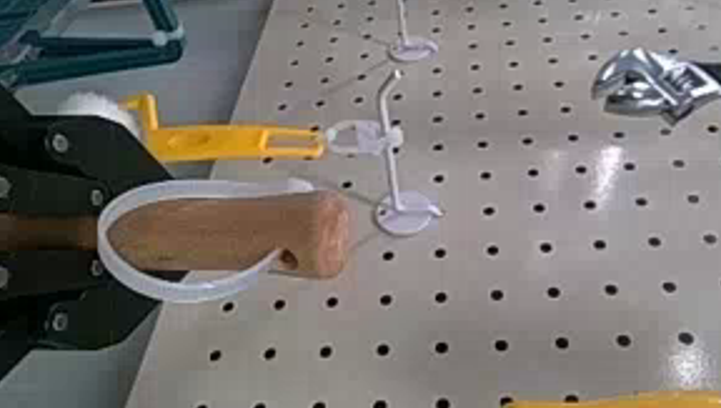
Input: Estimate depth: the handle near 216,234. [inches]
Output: 4.3
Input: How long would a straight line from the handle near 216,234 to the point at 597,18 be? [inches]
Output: 16.1
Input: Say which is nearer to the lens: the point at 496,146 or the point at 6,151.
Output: point at 6,151
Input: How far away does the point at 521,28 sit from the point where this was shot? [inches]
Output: 16.9
